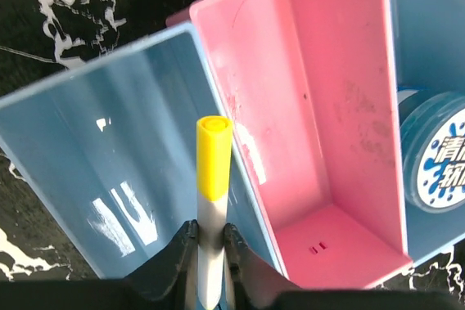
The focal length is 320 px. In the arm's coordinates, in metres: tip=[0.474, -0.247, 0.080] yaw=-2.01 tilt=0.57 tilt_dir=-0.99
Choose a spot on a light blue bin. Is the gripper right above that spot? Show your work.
Light blue bin: at (97, 136)
Going straight down, the gripper lands at: (183, 181)
Gap right in the picture: about -0.047 m
Gap up in the picture: about 0.032 m
Picture right, in the arm's axes = (cos(yaw), sin(yaw)) = (cos(-2.01), sin(-2.01)) = (-0.425, -0.905)
Picture up, in the arm's axes = (-sin(yaw), cos(yaw)) = (0.905, -0.425)
Move = gap right * picture right + gap up * picture up = -0.047 * (-0.425, -0.905) + 0.032 * (0.905, -0.425) = (0.049, 0.029) m
New position = tip + move = (0.474, -0.247) + (0.049, 0.029) = (0.523, -0.218) m
Length of the move = sqrt(0.049^2 + 0.029^2) = 0.057 m
Lined up (within 0.02 m)? 0.057 >= 0.02, so no
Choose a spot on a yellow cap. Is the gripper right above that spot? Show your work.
Yellow cap: at (214, 128)
Going straight down, the gripper lands at: (183, 181)
Gap right in the picture: about -0.010 m (measured in the arm's xy plane; from this camera angle, the point appears right of the landing spot)
Gap up in the picture: about 0.052 m
Picture right, in the arm's axes = (cos(yaw), sin(yaw)) = (cos(-2.01), sin(-2.01)) = (-0.425, -0.905)
Picture up, in the arm's axes = (-sin(yaw), cos(yaw)) = (0.905, -0.425)
Move = gap right * picture right + gap up * picture up = -0.010 * (-0.425, -0.905) + 0.052 * (0.905, -0.425) = (0.051, -0.013) m
New position = tip + move = (0.474, -0.247) + (0.051, -0.013) = (0.525, -0.260) m
Length of the move = sqrt(0.051^2 + (-0.013)^2) = 0.053 m
Lined up (within 0.02 m)? 0.053 >= 0.02, so no
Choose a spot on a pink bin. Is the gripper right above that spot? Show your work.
Pink bin: at (301, 55)
Going straight down, the gripper lands at: (183, 181)
Gap right in the picture: about 0.071 m
Gap up in the picture: about 0.075 m
Picture right, in the arm's axes = (cos(yaw), sin(yaw)) = (cos(-2.01), sin(-2.01)) = (-0.425, -0.905)
Picture up, in the arm's axes = (-sin(yaw), cos(yaw)) = (0.905, -0.425)
Move = gap right * picture right + gap up * picture up = 0.071 * (-0.425, -0.905) + 0.075 * (0.905, -0.425) = (0.038, -0.096) m
New position = tip + move = (0.474, -0.247) + (0.038, -0.096) = (0.512, -0.343) m
Length of the move = sqrt(0.038^2 + (-0.096)^2) = 0.103 m
Lined up (within 0.02 m)? 0.103 >= 0.02, so no
